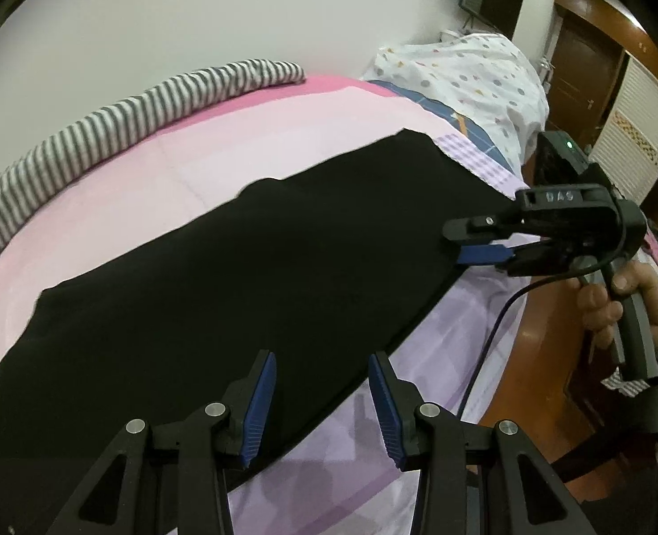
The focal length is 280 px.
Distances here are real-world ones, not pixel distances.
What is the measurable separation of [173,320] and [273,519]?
15.4cm

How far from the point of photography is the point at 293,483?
0.124 metres

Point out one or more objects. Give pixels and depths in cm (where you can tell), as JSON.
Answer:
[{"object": "black pants", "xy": [252, 269], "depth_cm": 21.3}, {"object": "bed", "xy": [212, 131], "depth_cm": 36.0}, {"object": "wall", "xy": [163, 33]}, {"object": "dotted white cover", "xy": [466, 77], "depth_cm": 72.1}]

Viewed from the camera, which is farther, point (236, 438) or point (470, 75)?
point (470, 75)

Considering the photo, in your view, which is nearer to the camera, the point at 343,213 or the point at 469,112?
the point at 343,213

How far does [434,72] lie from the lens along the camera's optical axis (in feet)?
2.325

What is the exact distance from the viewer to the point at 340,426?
0.149 meters

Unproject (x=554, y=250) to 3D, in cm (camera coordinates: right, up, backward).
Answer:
(20.4, 1.9, -18.7)

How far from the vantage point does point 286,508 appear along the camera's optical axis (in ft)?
0.370

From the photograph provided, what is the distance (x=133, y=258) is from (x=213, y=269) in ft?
0.281

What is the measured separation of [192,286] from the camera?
0.650 feet

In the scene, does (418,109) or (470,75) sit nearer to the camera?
(418,109)

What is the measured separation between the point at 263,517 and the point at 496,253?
272mm

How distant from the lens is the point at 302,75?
519 mm

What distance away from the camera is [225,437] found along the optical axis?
64 millimetres

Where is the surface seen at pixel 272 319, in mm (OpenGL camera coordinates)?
(-40, -37, -189)

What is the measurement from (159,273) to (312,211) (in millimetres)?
151

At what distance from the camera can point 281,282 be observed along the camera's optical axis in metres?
0.208
